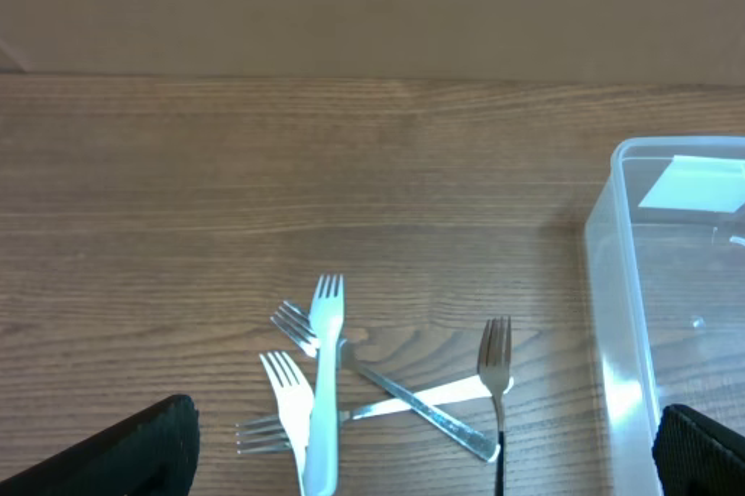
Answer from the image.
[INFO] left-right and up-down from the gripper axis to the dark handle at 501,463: Right: 0.05 metres / down: 0.20 metres
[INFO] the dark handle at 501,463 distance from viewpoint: 0.32 metres
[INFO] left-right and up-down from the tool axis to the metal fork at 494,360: Right: 0.05 metres / down: 0.15 metres
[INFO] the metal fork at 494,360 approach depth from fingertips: 0.21 metres
